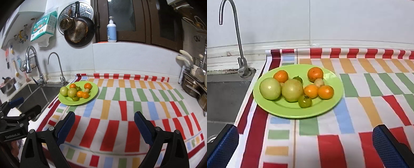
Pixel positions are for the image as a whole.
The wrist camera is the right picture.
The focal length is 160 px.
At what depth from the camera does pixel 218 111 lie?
1.786 ft

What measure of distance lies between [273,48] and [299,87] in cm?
25.6

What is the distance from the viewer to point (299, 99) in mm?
344

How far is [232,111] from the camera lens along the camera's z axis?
0.545 m

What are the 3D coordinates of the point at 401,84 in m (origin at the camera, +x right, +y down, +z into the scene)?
(0.277, 0.002, 0.437)

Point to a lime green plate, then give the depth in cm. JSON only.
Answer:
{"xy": [327, 104], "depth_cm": 34.5}

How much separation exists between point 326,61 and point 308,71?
5.69 inches

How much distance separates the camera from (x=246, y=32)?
20.54 inches

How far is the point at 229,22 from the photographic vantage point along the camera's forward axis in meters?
0.494

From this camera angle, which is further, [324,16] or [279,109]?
[324,16]

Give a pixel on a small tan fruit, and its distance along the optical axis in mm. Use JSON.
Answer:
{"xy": [319, 81], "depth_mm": 396}

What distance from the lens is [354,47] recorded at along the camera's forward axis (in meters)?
0.560

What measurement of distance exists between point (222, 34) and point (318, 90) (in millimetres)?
421

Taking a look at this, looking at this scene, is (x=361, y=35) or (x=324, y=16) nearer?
(x=324, y=16)

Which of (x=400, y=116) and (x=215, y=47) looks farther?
(x=215, y=47)

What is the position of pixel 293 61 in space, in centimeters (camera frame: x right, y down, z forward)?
(-6.1, -8.0, 55.8)

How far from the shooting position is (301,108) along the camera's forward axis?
1.139 ft

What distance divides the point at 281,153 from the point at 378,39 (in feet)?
1.716

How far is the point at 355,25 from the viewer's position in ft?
1.751
